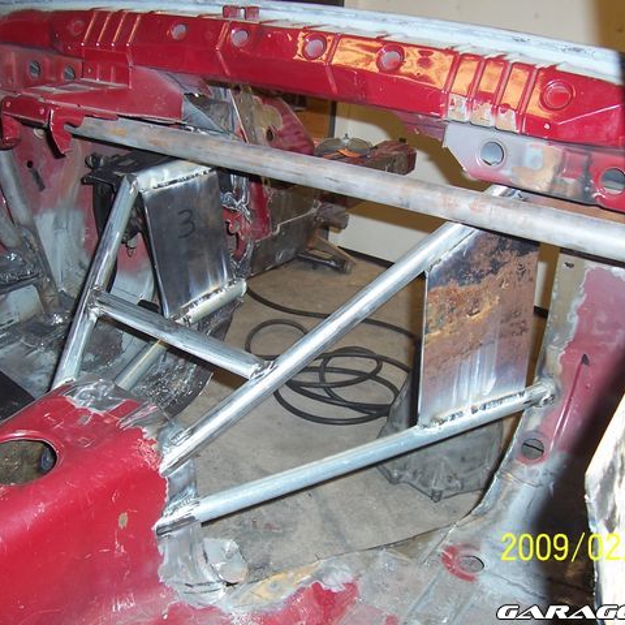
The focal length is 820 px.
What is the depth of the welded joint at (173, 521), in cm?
108.0
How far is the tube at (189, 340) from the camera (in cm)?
113.0
